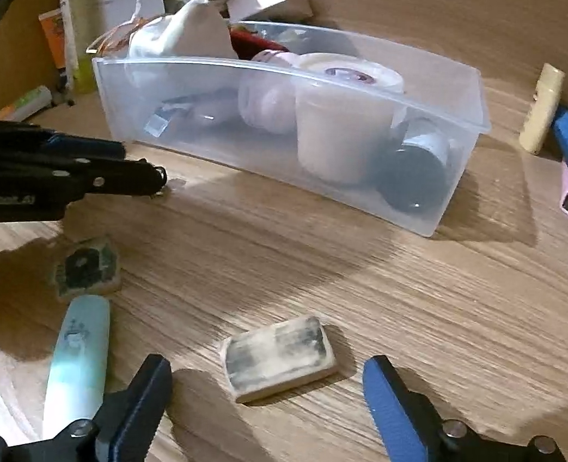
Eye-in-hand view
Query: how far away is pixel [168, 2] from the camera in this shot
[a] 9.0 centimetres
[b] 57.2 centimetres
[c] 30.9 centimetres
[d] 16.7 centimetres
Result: c
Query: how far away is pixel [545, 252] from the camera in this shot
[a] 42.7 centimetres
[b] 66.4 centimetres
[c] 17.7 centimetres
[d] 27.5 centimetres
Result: c
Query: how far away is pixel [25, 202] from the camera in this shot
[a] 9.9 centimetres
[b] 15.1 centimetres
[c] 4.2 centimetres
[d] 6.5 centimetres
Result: a
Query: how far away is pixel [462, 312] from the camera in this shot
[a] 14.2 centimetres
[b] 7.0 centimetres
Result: a
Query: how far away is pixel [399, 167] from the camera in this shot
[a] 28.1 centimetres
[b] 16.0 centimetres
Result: b
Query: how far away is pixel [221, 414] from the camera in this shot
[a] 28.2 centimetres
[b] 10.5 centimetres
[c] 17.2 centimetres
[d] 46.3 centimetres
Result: b
